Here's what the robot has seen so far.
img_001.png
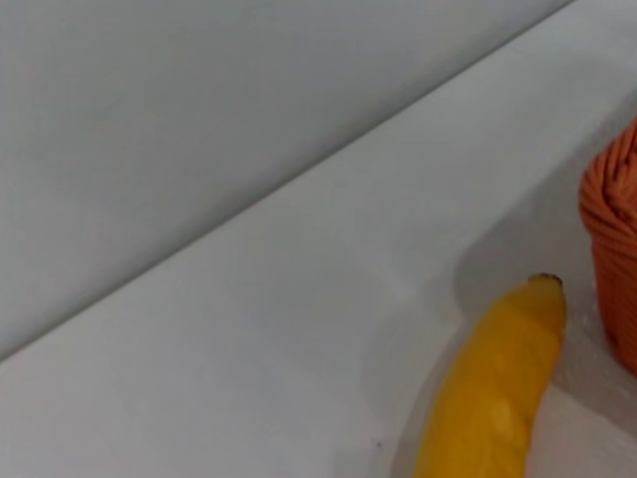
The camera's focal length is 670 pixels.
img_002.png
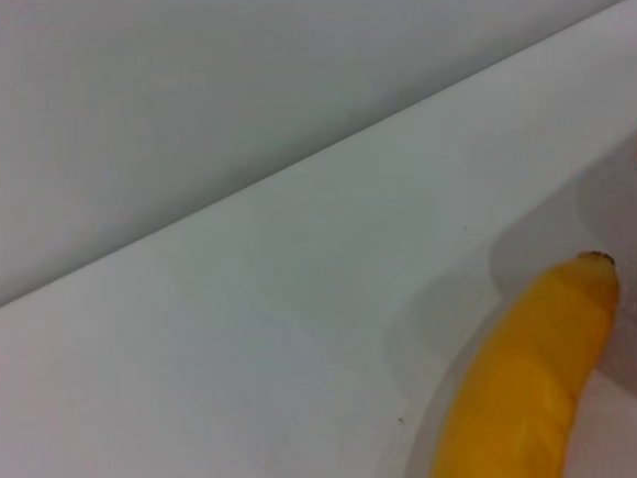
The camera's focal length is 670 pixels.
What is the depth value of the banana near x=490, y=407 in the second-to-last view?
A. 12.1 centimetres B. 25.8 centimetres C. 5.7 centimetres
B. 25.8 centimetres
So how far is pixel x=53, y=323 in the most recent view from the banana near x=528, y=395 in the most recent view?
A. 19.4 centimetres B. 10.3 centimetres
A. 19.4 centimetres
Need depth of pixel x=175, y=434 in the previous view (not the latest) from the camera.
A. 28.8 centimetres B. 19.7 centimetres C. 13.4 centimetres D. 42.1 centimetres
A. 28.8 centimetres
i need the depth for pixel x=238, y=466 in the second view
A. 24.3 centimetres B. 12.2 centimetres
A. 24.3 centimetres
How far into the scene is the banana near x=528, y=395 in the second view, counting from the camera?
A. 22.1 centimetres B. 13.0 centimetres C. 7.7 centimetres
A. 22.1 centimetres
